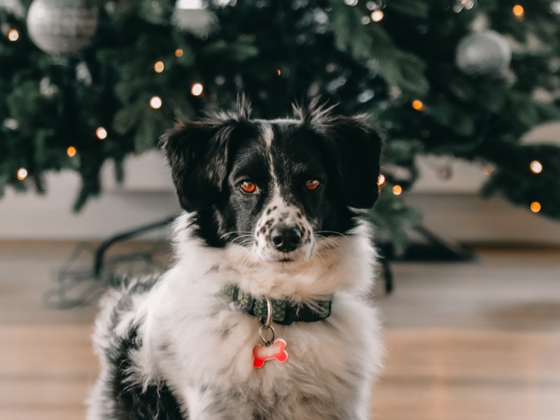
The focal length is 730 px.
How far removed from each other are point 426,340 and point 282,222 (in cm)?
151

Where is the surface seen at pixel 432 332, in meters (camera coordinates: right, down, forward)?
(0.61, 0.49, 2.94)

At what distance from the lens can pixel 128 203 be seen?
4521 millimetres

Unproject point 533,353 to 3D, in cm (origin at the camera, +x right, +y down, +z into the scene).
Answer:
(94, 54, 272)

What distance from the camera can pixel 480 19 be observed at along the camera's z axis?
4.05 meters

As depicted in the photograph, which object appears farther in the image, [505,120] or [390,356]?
[505,120]

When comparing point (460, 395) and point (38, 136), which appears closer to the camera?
point (460, 395)

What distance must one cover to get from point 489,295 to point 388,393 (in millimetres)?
1374

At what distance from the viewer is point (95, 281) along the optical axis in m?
3.61

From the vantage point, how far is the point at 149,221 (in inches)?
179

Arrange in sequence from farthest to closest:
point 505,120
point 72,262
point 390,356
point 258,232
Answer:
1. point 72,262
2. point 505,120
3. point 390,356
4. point 258,232

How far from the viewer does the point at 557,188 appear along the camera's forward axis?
11.0 ft

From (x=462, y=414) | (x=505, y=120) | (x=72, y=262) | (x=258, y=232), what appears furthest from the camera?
(x=72, y=262)

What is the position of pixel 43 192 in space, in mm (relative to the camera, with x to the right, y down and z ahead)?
(-1011, -76, 3070)

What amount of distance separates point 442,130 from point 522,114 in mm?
343

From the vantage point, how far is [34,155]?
291cm

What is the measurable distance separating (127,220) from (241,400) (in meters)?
3.17

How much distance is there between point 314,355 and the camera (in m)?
1.57

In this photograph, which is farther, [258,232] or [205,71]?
[205,71]

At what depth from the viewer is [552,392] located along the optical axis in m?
2.36

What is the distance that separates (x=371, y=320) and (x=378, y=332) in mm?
86

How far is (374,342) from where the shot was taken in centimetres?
172

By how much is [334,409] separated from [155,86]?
1.57 m
